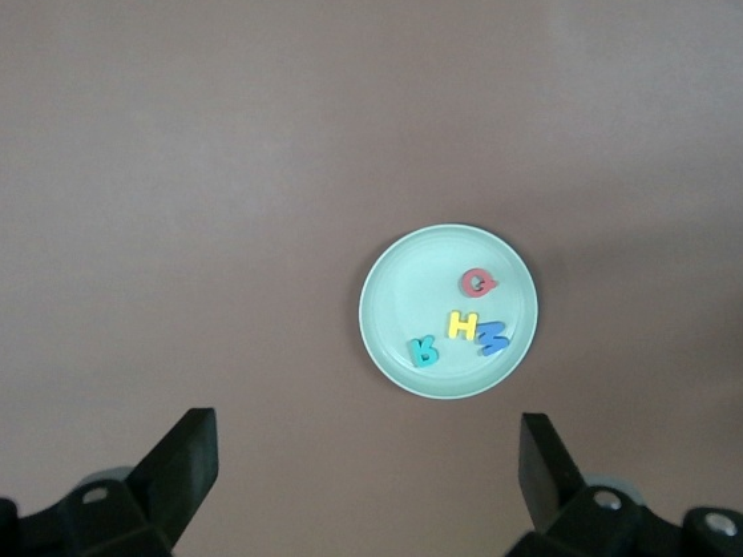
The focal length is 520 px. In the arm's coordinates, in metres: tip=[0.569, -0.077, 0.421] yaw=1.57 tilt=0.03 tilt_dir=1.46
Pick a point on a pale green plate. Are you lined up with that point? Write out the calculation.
Pale green plate: at (412, 287)
Spot straight below the gripper: (383, 266)
Gap right in the image ~ 0.033 m
Gap up in the image ~ -0.027 m
Image right, in the arm's axes = (cos(yaw), sin(yaw)) = (cos(1.57), sin(1.57)) = (0.001, 1.000)
Image up, in the arm's axes = (-sin(yaw), cos(yaw)) = (-1.000, 0.001)
Move = gap right * image right + gap up * image up = 0.033 * (0.001, 1.000) + (-0.027) * (-1.000, 0.001) = (0.027, 0.033) m
Goal = tip + move = (0.569, -0.077) + (0.027, 0.033) = (0.596, -0.044) m
Length of the move = sqrt(0.027**2 + 0.033**2) = 0.043 m
Lined up (within 0.02 m)? 0.043 >= 0.02, so no
